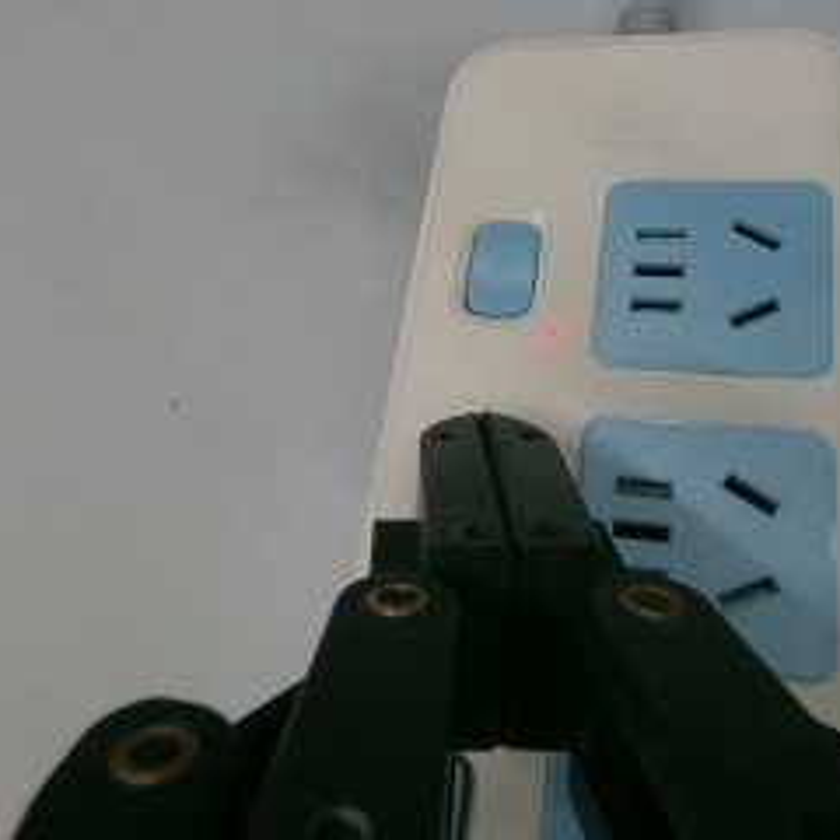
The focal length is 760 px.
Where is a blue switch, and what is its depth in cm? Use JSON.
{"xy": [502, 267], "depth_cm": 12.6}
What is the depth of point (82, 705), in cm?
14.6
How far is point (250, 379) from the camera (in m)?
0.163
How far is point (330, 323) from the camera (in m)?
0.163
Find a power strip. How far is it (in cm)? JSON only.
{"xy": [638, 120], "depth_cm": 13.1}
